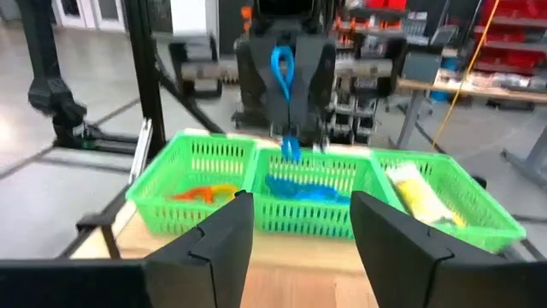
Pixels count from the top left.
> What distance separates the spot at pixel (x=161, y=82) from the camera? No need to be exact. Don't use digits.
Sixty centimetres
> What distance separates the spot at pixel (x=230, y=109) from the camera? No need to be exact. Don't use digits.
Three hundred six centimetres
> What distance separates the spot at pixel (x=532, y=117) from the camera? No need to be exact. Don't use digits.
Three hundred sixty centimetres
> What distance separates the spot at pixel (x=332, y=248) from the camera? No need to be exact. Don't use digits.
Thirty centimetres
